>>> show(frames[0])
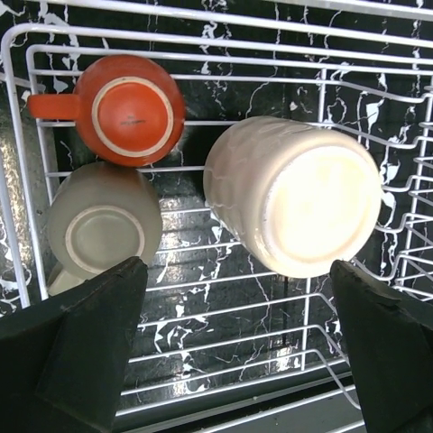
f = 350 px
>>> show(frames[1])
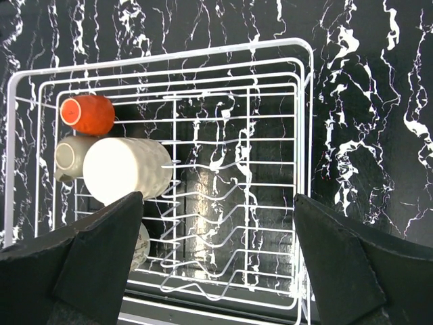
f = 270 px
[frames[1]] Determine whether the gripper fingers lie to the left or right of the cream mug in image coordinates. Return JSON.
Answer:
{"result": "right"}
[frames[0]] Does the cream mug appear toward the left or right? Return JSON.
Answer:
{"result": "right"}
